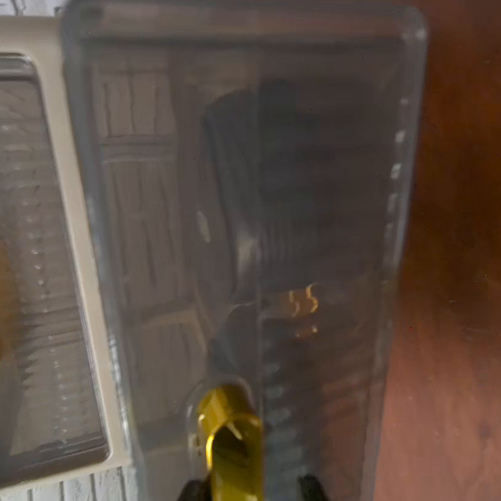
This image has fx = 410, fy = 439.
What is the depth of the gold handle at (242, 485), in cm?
9.5
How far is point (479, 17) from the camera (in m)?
0.15
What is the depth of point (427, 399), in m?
0.21
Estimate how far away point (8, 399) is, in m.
0.20
